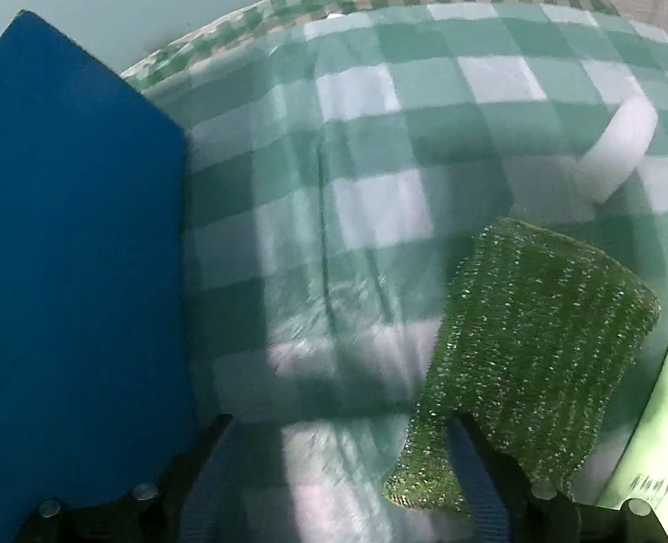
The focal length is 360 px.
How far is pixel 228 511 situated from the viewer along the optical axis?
0.415 ft

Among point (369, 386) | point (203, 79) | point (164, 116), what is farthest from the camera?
point (203, 79)

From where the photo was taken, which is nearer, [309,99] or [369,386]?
[369,386]

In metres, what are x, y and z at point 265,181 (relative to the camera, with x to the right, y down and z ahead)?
(-0.030, -0.040, 0.150)

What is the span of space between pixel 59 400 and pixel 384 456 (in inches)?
4.40

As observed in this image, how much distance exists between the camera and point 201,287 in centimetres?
14.8

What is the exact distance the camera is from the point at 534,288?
0.346 ft

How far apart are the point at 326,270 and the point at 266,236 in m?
0.030

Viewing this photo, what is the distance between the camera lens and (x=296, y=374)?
13.1cm

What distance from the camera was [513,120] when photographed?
13.2 cm

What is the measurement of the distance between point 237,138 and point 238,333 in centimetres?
9.1

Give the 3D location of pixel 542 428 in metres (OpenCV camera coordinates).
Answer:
(0.072, 0.051, 0.099)

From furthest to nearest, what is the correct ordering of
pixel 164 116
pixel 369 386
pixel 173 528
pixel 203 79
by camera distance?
pixel 203 79
pixel 164 116
pixel 369 386
pixel 173 528

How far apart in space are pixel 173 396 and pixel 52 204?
0.290 ft

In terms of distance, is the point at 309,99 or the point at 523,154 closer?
the point at 523,154

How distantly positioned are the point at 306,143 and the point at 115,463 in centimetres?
14.4

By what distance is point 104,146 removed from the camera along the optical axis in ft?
0.349

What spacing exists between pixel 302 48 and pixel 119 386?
0.175 meters

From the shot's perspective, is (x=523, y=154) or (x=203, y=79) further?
(x=203, y=79)

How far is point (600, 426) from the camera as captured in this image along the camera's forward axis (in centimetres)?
10.1

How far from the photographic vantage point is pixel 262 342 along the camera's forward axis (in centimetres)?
13.7

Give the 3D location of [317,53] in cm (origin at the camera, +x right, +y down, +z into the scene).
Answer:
(-0.9, -11.2, 15.9)

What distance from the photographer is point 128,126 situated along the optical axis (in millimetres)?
120
